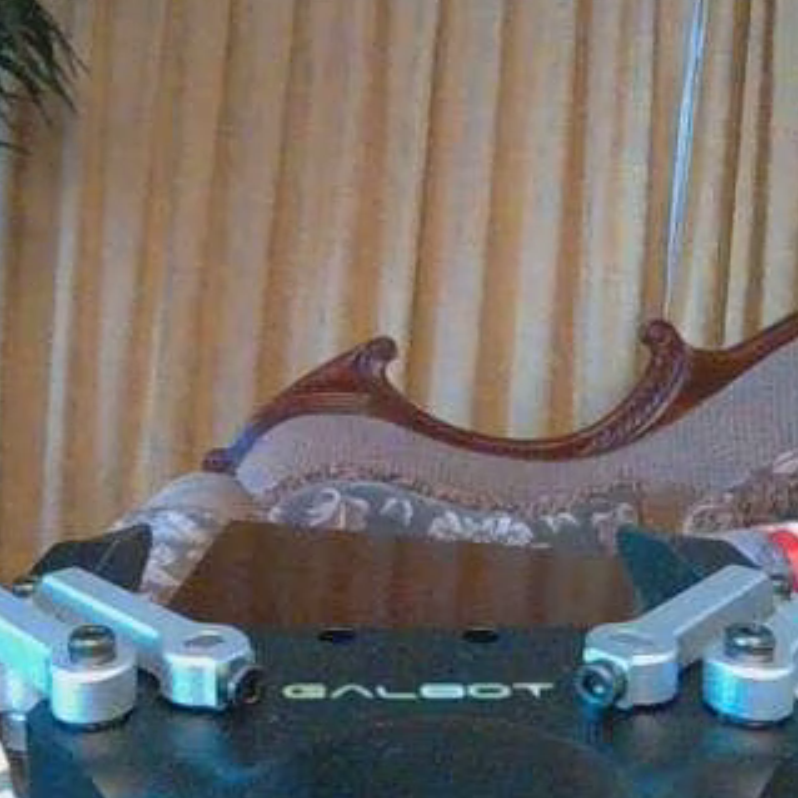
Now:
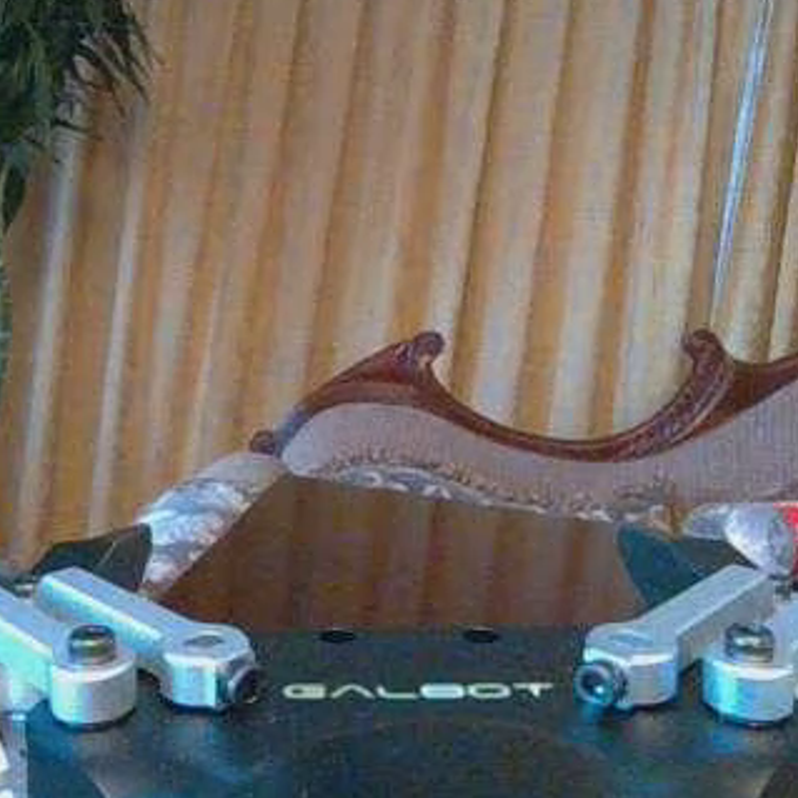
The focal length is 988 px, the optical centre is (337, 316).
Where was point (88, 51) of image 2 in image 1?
[9, 62]
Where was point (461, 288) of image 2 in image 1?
[411, 290]
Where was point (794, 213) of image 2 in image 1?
[741, 195]
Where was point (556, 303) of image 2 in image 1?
[509, 298]
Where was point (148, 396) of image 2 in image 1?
[95, 417]
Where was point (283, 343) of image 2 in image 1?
[232, 354]
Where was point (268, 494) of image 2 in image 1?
[214, 549]
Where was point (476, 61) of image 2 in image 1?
[414, 54]
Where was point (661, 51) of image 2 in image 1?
[601, 36]
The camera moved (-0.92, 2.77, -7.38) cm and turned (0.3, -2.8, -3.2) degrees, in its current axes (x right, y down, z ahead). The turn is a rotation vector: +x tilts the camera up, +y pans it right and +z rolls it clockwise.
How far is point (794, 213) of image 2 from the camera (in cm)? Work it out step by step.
Match in image 1: (741, 195)
Lens distortion: small
With the camera's turn undone = (741, 195) rotated by (-0.3, 2.8, 3.2) degrees = (804, 222)
Shift in x = 804 − 794 = 10 px
Pixels from centre = 804 − 337 = 467 px
Depth = (focal length × move right − pixels from centre × move ahead) ÷ shift = (988 × (-0.92) − 467 × (-7.38)) ÷ 10 = (-908.96 − (-3446.46)) ÷ 10 = 2537.5 ÷ 10 = 253.8 cm
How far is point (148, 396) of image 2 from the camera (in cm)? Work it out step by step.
Match in image 1: (95, 417)
Lens distortion: small
With the camera's turn undone = (95, 417) rotated by (-0.3, 2.8, 3.2) degrees = (140, 409)
Shift in y = 409 − 396 = 13 px
Pixels from centre = 409 − 316 = 93 px
Depth = (focal length × move down − pixels from centre × move ahead) ÷ shift = (988 × 2.77 − 93 × (-7.38)) ÷ 13 = (2736.76 − (-686.34)) ÷ 13 = 3423.1 ÷ 13 = 263.3 cm
